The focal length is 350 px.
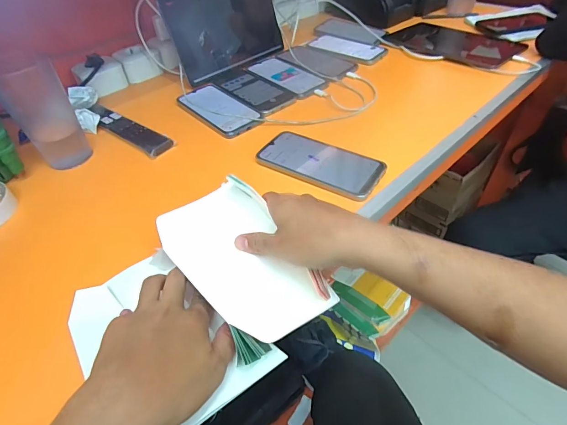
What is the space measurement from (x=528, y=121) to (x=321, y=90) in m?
0.73

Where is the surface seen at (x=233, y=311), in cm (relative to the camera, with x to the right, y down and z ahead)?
(-4.2, 8.3, 29.3)

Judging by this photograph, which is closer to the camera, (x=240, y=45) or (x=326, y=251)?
(x=326, y=251)

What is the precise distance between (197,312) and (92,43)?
657 mm

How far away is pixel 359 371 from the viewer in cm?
61.9

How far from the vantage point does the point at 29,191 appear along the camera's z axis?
1.619 ft

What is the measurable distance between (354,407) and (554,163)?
3.019 feet

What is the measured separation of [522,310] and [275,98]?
510mm

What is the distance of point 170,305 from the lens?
0.964 ft

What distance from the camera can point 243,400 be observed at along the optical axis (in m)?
0.77

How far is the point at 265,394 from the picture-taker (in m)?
0.79

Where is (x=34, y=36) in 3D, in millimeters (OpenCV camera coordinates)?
(-428, -303, 605)

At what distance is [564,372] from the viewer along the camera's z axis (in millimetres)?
249

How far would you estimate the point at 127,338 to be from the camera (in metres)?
0.25

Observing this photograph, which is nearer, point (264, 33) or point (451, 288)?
point (451, 288)

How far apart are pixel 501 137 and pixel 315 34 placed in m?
0.66

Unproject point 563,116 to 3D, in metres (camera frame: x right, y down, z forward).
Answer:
(0.793, -0.272, 0.994)

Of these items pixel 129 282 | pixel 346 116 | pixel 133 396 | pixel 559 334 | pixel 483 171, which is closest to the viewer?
pixel 133 396

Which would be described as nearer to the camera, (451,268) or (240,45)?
(451,268)

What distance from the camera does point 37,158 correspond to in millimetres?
538

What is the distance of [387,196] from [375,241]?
184 mm

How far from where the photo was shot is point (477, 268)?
0.26 metres

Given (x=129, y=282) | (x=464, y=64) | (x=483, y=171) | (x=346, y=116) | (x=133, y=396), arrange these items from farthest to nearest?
(x=483, y=171), (x=464, y=64), (x=346, y=116), (x=129, y=282), (x=133, y=396)
